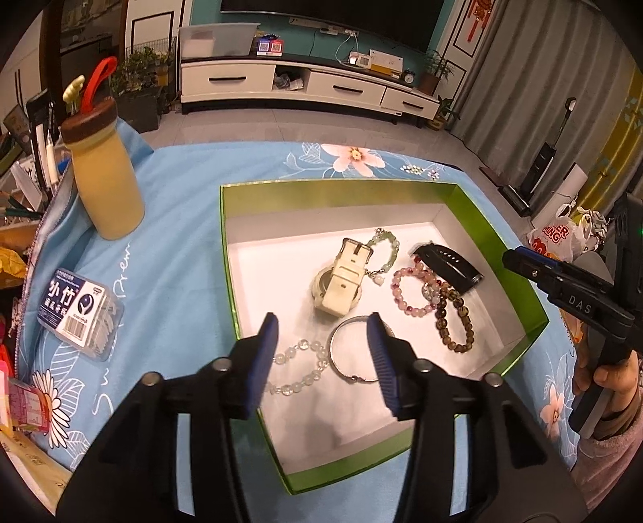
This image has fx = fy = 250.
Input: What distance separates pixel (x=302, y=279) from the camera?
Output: 8.8 in
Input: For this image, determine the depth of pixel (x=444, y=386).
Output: 2.5 in
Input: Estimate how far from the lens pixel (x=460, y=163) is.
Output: 67.2 in
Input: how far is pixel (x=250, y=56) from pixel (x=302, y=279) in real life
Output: 61.8 in
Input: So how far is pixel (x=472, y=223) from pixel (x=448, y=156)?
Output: 73.7 in
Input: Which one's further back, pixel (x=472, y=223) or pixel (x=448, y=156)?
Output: Pixel (x=448, y=156)
